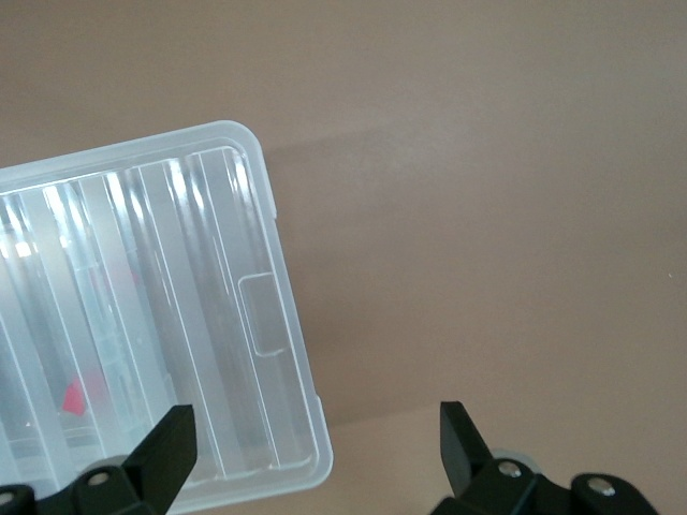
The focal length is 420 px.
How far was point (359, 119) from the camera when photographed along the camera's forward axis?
56.5cm

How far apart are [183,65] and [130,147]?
221mm

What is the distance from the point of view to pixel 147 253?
1.448 feet

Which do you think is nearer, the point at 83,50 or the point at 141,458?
the point at 141,458

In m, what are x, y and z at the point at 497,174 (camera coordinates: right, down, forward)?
(0.211, -0.119, 0.579)

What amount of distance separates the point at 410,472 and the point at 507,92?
57.9 centimetres

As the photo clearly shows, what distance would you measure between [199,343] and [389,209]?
303 millimetres

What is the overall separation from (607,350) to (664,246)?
0.568 feet

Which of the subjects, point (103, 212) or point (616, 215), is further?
point (616, 215)

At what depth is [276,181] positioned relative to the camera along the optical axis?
22.64 inches

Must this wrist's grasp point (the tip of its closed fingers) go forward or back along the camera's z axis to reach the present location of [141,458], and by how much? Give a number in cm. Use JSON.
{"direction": "back", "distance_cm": 4.9}

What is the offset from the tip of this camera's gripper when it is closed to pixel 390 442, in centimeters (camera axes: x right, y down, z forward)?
(7.8, 22.3, 47.3)

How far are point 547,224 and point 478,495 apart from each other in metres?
0.568

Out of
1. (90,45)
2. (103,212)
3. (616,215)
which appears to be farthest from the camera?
(616,215)

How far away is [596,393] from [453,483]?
2.047 ft

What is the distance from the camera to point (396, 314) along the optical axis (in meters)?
0.607

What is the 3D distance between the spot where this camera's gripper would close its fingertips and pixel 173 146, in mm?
322

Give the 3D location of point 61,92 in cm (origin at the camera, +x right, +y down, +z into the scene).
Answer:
(-38.1, -22.3, 55.0)

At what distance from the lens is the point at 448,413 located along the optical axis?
13.8cm

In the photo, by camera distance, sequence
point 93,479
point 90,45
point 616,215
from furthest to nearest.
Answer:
point 616,215, point 90,45, point 93,479

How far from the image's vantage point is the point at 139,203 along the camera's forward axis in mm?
426

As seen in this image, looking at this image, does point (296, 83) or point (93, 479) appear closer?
point (93, 479)

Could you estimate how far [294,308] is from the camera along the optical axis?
428mm

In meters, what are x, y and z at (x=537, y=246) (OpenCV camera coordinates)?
(0.275, -0.019, 0.595)

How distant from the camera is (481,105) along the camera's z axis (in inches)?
22.24

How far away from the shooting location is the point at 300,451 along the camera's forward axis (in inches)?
18.11

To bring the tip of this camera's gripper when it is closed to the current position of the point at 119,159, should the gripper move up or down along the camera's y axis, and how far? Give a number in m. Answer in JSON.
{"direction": "up", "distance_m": 0.154}
